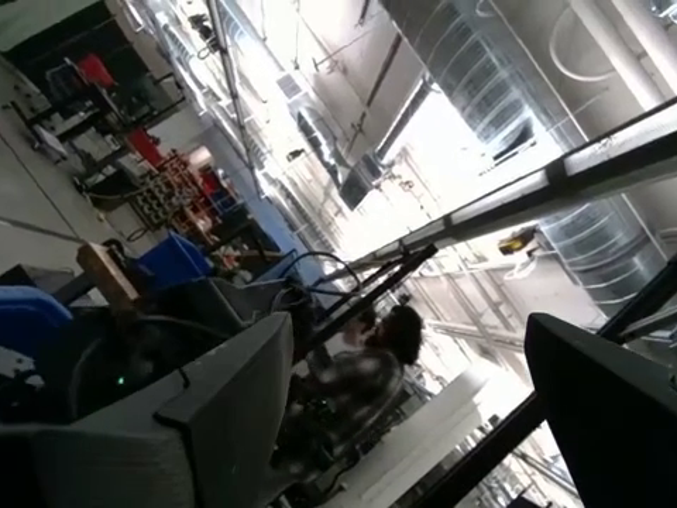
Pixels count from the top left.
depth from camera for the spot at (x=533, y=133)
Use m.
approximately 2.370 m
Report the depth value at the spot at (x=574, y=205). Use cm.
approximately 182.8 cm
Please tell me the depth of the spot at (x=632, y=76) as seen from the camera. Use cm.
approximately 189.7 cm
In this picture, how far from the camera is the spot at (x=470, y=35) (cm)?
approximately 238.3 cm
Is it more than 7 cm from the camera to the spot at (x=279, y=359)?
yep
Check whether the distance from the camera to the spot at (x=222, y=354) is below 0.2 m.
yep
